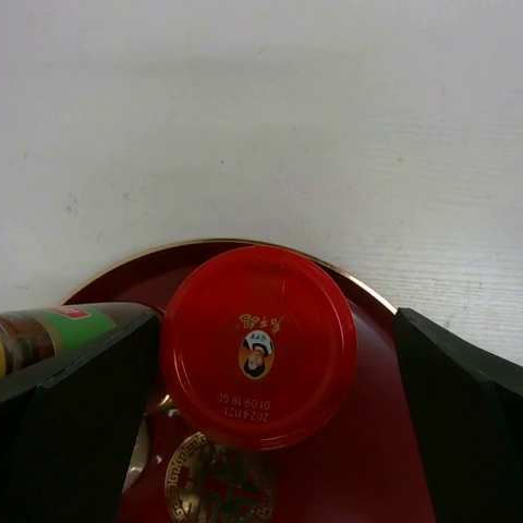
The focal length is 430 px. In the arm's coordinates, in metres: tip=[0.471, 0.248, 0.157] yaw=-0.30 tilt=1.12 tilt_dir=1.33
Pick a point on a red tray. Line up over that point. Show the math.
Red tray: at (356, 473)
Where the gripper would land: (275, 320)
Gap right in the image ≈ 0.026 m
Gap up in the image ≈ -0.077 m
Image right, in the arm's axes = (cos(yaw), sin(yaw)) = (cos(-0.30), sin(-0.30)) = (0.955, -0.296)
Image up, in the arm's axes = (-sin(yaw), cos(yaw)) = (0.296, 0.955)
Move = gap right × image right + gap up × image up = 0.026 × (0.955, -0.296) + (-0.077) × (0.296, 0.955) = (0.002, -0.081) m
Goal = tip + move = (0.471, 0.248) + (0.002, -0.081) = (0.473, 0.167) m
Distance to move = √(0.002² + (-0.081)²) = 0.081 m
Lined up already (within 0.02 m)? 0.081 ≥ 0.02, so no
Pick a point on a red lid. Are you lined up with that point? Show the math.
Red lid: at (257, 351)
Where the gripper would land: (275, 320)
Gap right in the image ≈ -0.004 m
Gap up in the image ≈ -0.011 m
Image right, in the arm's axes = (cos(yaw), sin(yaw)) = (cos(-0.30), sin(-0.30)) = (0.955, -0.296)
Image up, in the arm's axes = (-sin(yaw), cos(yaw)) = (0.296, 0.955)
Move = gap right × image right + gap up × image up = -0.004 × (0.955, -0.296) + (-0.011) × (0.296, 0.955) = (-0.007, -0.009) m
Goal = tip + move = (0.471, 0.248) + (-0.007, -0.009) = (0.464, 0.239) m
Distance to move = √((-0.007)² + (-0.009)²) = 0.011 m
Lined up (within 0.02 m)? 0.011 < 0.02, so yes
